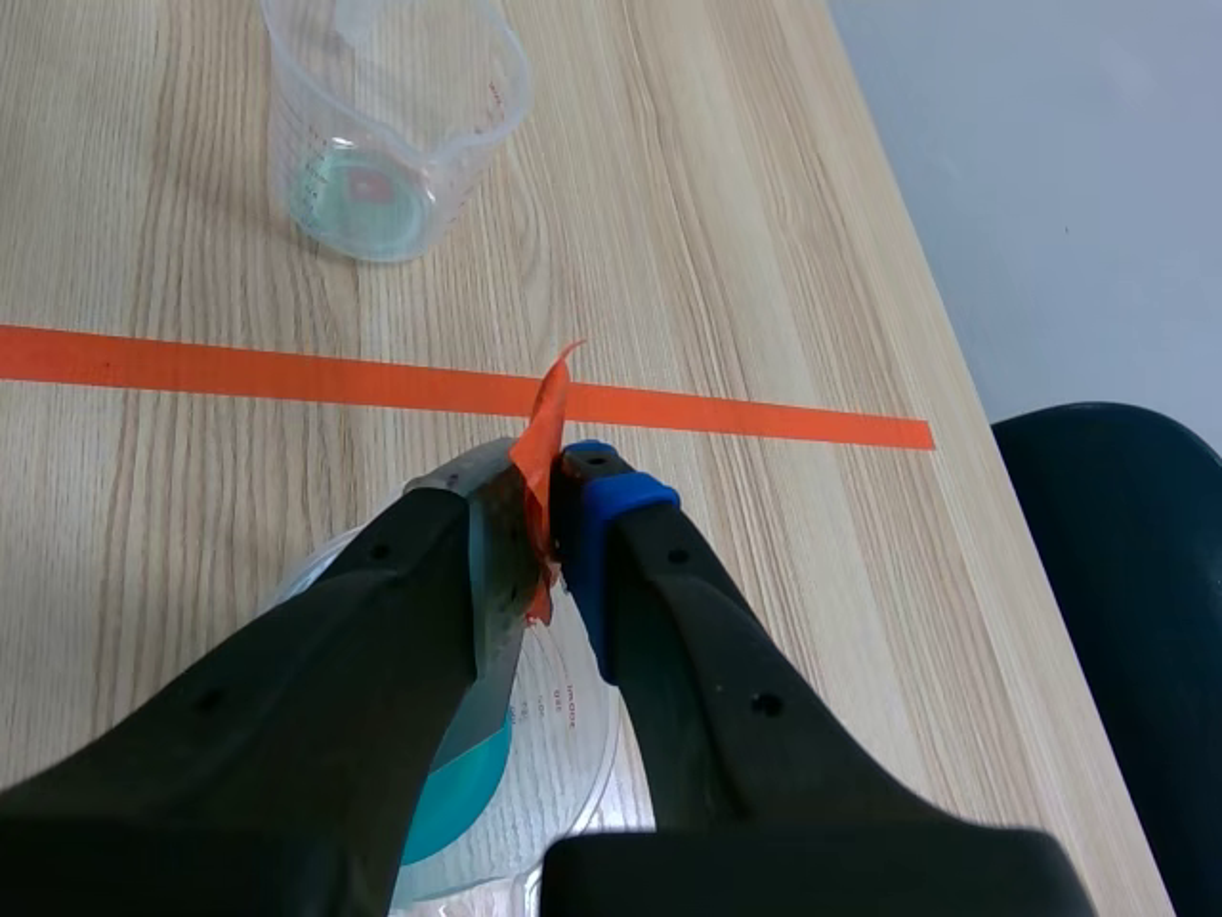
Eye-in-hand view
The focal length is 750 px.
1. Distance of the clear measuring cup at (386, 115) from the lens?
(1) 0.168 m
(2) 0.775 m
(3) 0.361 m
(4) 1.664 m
3
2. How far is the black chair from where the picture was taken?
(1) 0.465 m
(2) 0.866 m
1
